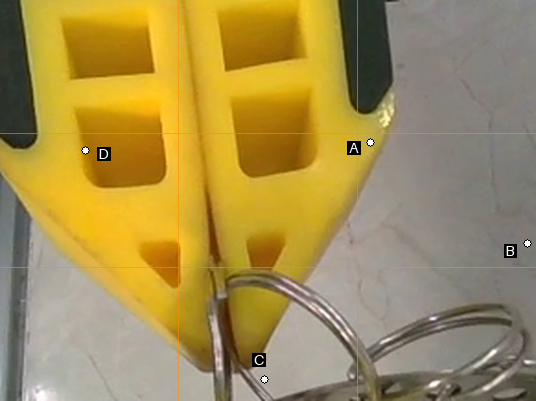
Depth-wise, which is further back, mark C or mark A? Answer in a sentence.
Given mark C and mark A, the farther one from the lens is mark C.

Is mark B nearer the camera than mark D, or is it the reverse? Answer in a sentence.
Of mark B and mark D, the lower depth value goes to mark D.

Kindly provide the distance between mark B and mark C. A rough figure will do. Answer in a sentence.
Mark C lies at a distance from mark B of about 0.13 meters.

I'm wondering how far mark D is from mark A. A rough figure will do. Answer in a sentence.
Taking depth into account, mark A and mark D are 0.04 meters apart.

